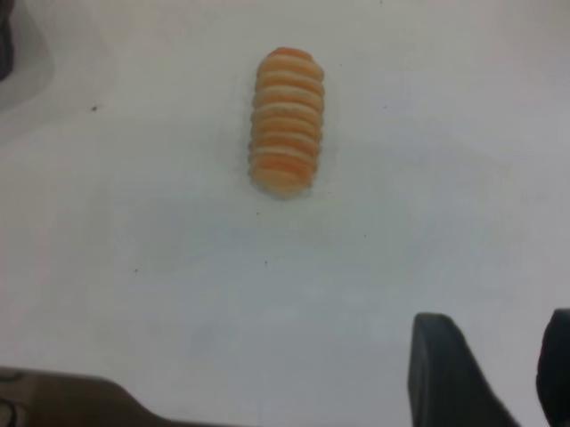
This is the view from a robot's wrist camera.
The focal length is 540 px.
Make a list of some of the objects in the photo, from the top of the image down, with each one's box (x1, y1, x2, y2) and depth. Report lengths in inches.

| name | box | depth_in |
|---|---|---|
| orange ridged bread roll | [249, 47, 324, 197] | 18.5 |
| brown object | [0, 368, 208, 427] | 15.6 |

